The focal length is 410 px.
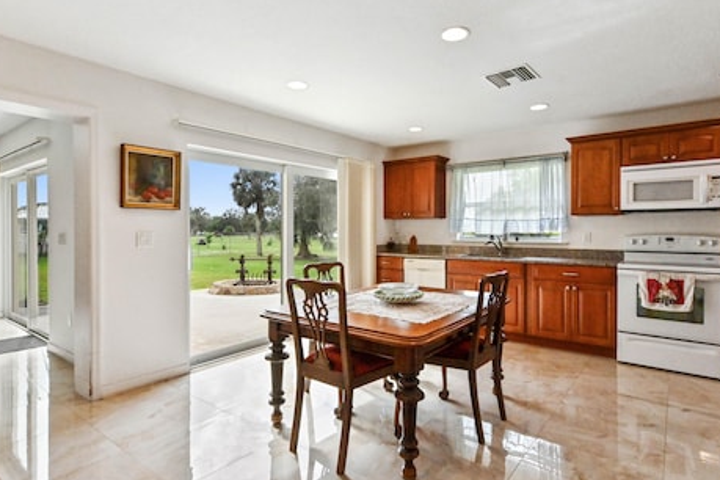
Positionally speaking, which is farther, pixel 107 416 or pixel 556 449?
pixel 107 416

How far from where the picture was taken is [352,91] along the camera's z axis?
3.43m

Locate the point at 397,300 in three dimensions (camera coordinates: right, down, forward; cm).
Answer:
(25, 39, 264)

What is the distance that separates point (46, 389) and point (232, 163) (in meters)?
2.32

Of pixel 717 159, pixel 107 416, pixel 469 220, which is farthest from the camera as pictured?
pixel 469 220

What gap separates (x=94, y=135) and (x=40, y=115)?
1.04 ft

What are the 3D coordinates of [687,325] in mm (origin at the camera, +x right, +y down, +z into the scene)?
(2730, 710, 3259)

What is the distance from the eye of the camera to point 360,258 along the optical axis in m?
5.13

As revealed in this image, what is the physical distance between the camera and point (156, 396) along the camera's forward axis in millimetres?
3028

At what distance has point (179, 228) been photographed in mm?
3447

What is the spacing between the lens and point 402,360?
6.29 ft

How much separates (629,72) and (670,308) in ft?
6.36

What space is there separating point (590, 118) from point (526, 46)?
2.10 metres

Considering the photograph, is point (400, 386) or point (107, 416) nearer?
point (400, 386)

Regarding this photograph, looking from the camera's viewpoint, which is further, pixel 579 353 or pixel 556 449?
pixel 579 353

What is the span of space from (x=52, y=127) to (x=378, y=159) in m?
3.54

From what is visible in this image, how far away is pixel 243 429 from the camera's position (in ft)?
8.29

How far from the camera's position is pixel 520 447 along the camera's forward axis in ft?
7.33

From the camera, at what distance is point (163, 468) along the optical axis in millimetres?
2123

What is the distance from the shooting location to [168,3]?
2.15 meters

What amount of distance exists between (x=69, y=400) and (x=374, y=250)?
3365mm

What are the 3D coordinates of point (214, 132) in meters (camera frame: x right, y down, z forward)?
(-1.27, -0.95, 3.67)

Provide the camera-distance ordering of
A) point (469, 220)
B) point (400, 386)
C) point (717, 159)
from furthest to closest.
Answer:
point (469, 220) > point (717, 159) > point (400, 386)
